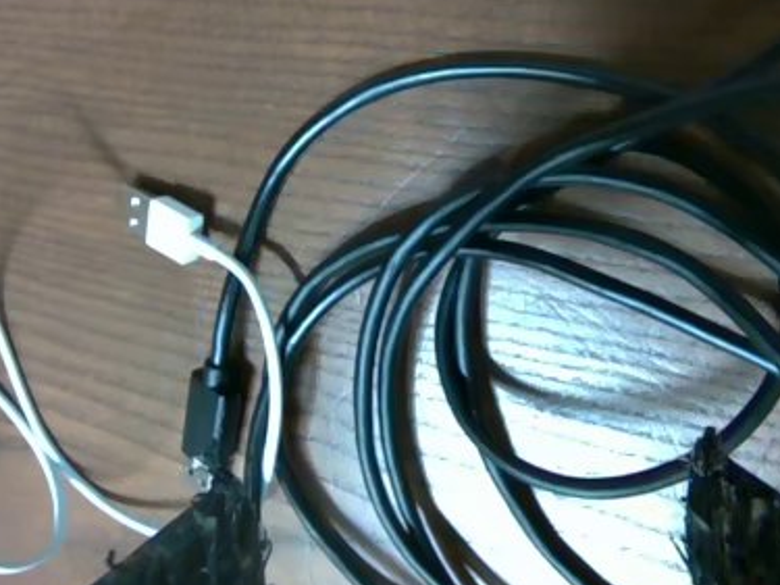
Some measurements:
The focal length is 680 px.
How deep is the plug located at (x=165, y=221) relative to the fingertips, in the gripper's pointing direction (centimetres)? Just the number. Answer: 9.5
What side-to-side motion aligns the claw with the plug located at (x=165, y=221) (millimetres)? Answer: left: 76
